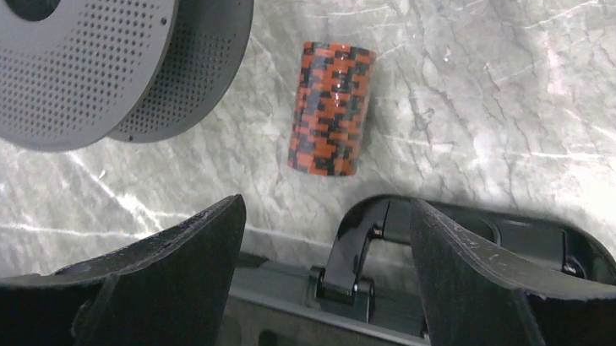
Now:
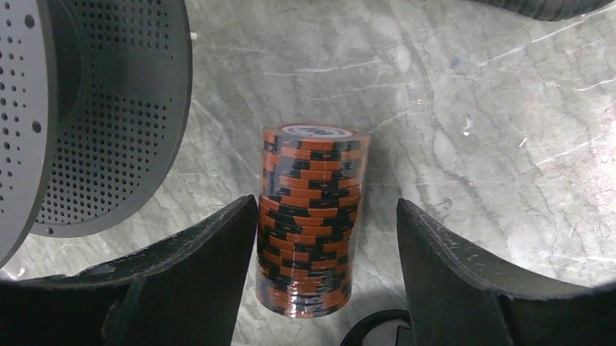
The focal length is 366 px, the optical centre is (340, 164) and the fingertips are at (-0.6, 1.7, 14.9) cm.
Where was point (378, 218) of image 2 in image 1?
[380, 124]
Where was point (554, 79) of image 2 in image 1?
[508, 20]
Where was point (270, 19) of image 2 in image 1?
out of view
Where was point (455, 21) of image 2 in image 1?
out of view
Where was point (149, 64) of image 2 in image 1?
[222, 8]
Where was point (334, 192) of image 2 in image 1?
[348, 82]
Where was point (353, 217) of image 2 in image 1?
[361, 107]
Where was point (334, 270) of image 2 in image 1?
[345, 142]
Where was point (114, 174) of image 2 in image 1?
[185, 92]
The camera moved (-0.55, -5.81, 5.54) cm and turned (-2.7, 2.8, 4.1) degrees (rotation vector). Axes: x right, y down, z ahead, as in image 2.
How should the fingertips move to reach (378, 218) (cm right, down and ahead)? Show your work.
Match in image 1: (380, 124)
Lens distortion: small
Corrected for the turn = (380, 124) rotated by (2.7, -2.8, -4.1) degrees = (359, 105)
Parallax in y = 105 - 218 = -113 px
Pixels from centre = 105 - 164 = -59 px
Depth = (focal length * move down - pixels from centre * move ahead) / parallax = (366 * (-5.81) - (-59) * 5.54) / (-113) = (-2126.46 - (-326.86)) / (-113) = -1799.6 / (-113) = 15.9 cm
Right of the camera = (x - centre x) * depth / focal length = (378 - 340) * 15.9 / 366 = 1.7 cm
Down from the camera = (y - centre y) * depth / focal length = (218 - 164) * 15.9 / 366 = 2.3 cm
From the fingertips = (right, down, depth) - fingertips = (1.7, 2.3, 15.9) - (-0.6, 1.7, 14.9) = (2.3, 0.6, 1.0) cm
Is that point where the fingertips would close? maybe
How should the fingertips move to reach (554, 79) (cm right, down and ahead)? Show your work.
Match in image 1: (508, 20)
Lens distortion: small
Corrected for the turn = (508, 20) rotated by (2.7, -2.8, -4.1) degrees = (479, -8)
Parallax in y = -8 - 79 = -87 px
Pixels from centre = -8 - 164 = -172 px
Depth = (focal length * move down - pixels from centre * move ahead) / parallax = (366 * (-5.81) - (-172) * 5.54) / (-87) = (-2126.46 - (-952.88)) / (-87) = -1173.58 / (-87) = 13.5 cm
Right of the camera = (x - centre x) * depth / focal length = (554 - 340) * 13.5 / 366 = 7.9 cm
Down from the camera = (y - centre y) * depth / focal length = (79 - 164) * 13.5 / 366 = -3.1 cm
From the fingertips = (right, down, depth) - fingertips = (7.9, -3.1, 13.5) - (-0.6, 1.7, 14.9) = (8.5, -4.8, -1.4) cm
Is that point where the fingertips would close? no
